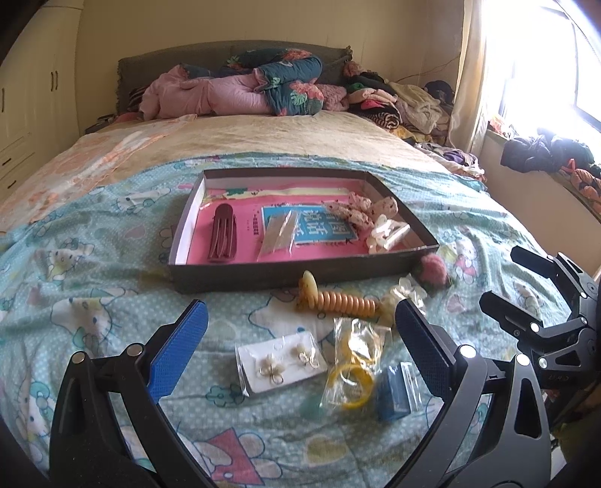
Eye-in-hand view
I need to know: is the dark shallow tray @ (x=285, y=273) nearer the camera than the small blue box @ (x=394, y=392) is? no
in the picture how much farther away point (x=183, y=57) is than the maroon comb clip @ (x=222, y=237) 104.2 centimetres
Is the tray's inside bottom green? No, it's mostly pink.
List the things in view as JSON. ["bed", "patterned sheet", "shallow tray", "hair clip", "scrunchie", "clear packets", "earring card", "coiled hair tie", "small box", "pile of clothes", "blankets", "headboard", "curtain", "window", "cabinet", "gripper jaws"]
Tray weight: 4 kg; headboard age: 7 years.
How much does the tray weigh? The tray weighs 4 kg.
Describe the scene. A bed in a bright bedroom holds a shallow tray and small accessories, some of them in clear packets. Bedding and clothes are heaped near the headboard, with a window on the right. Black gripper parts show in the foreground.
